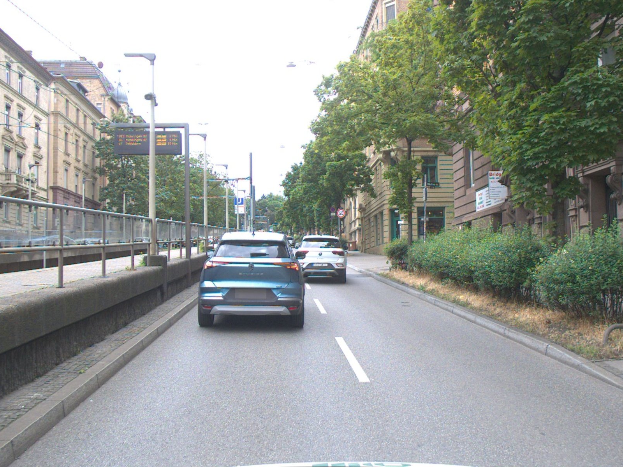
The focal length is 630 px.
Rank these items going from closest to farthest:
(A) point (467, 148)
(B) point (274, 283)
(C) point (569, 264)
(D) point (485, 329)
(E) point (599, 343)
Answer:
1. (E) point (599, 343)
2. (C) point (569, 264)
3. (B) point (274, 283)
4. (D) point (485, 329)
5. (A) point (467, 148)

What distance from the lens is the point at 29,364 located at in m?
5.75

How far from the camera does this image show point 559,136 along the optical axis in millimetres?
9248

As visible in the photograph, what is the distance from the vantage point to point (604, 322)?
8.52m

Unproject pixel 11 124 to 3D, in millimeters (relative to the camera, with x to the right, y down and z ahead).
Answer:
(-24068, -8357, 51070)

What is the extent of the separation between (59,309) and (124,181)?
65.9 metres

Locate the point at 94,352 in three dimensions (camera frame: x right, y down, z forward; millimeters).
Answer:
(-2557, 1342, 7500)

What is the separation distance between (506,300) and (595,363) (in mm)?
4841

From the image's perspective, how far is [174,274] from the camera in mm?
13423

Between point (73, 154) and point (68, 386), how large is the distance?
212 ft

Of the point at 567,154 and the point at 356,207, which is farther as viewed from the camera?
the point at 356,207

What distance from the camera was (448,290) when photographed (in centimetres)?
1552

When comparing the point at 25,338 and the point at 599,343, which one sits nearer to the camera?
the point at 25,338

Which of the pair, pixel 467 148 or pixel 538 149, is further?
pixel 467 148

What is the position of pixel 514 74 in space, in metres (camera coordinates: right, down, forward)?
(3.42, -2.55, 10.45)

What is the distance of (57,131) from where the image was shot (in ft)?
202

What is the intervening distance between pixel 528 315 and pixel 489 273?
1820 millimetres

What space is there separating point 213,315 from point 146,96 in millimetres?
5161

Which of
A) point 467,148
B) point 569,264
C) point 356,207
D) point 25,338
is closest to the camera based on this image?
point 25,338

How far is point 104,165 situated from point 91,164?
6.85 meters

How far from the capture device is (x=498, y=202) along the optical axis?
21409 mm

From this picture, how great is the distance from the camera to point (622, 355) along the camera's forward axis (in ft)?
25.1

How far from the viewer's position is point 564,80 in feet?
30.2
